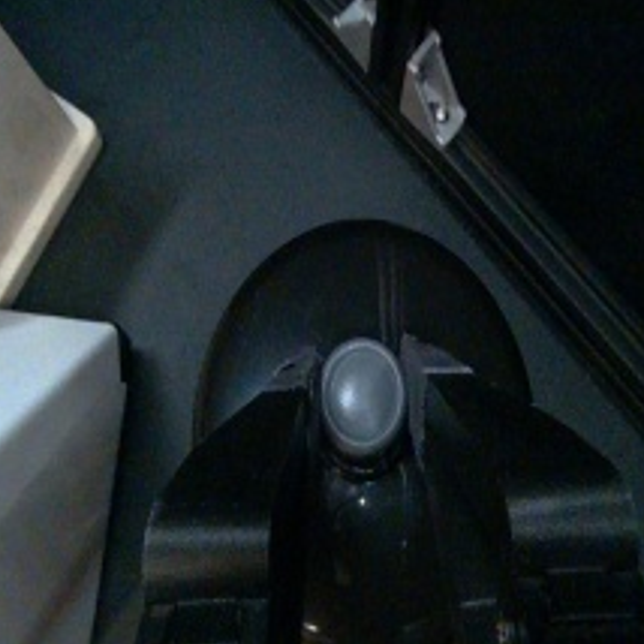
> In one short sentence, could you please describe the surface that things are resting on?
Things are resting on a dark, flat, plain surface.
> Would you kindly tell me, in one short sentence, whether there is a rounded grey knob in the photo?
Yes, there is a rounded grey knob in the photo.
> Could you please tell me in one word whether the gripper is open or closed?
Open
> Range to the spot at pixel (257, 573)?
Roughly 0.07 m
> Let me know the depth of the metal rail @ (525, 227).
Roughly 0.21 m
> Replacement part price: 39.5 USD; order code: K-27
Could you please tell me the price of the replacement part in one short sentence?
The replacement part costs 39.5 USD.
